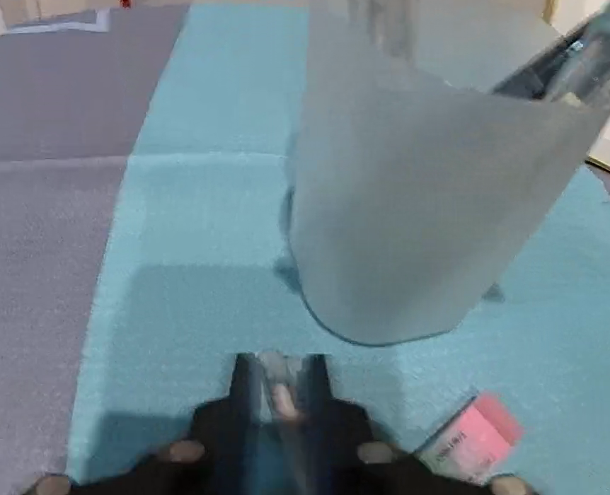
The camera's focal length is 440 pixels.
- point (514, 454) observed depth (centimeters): 11.7
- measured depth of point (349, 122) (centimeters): 8.5
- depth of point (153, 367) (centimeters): 12.4
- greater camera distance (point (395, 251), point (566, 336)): point (566, 336)
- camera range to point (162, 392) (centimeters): 11.9
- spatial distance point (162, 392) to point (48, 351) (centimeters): 4.2
